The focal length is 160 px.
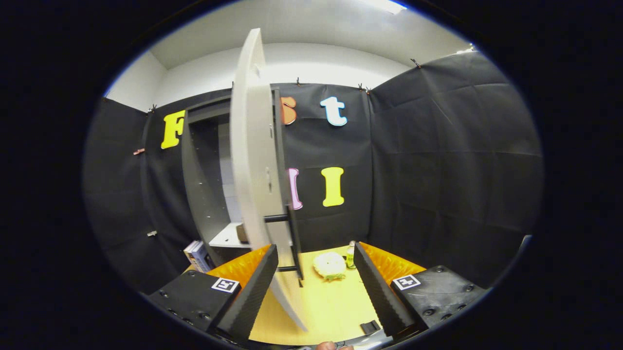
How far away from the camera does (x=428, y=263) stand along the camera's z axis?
0.614 m

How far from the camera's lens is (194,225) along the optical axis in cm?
76.5

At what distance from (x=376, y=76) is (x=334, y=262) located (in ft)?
5.156

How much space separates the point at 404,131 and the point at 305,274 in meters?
1.018

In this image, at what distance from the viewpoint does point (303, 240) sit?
39.55 inches

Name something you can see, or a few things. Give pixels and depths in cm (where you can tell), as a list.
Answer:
- pale shelf (228, 237): 54.5 cm
- dark grey shoe cabinet (204, 180): 54.7 cm
- tall white cabinet door (252, 160)
- black bar handle (293, 243)
- small green bottle (350, 255)

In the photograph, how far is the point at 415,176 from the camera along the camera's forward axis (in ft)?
2.434

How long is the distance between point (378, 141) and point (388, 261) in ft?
3.334

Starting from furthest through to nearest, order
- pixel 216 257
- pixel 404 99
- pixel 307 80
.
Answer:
pixel 307 80 → pixel 404 99 → pixel 216 257

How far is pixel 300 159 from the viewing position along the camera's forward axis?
37.00 inches

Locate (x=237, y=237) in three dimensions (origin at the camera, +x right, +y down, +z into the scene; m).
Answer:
(-0.313, 0.261, 0.549)

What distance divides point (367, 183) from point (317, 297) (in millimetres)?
852

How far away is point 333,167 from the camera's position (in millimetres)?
989

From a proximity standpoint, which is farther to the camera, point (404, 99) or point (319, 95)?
point (319, 95)

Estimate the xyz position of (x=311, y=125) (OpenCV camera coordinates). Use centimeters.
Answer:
(-2.5, -39.3, 92.7)

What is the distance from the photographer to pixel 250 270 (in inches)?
3.65

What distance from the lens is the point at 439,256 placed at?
555mm

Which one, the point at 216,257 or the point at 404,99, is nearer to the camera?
the point at 216,257
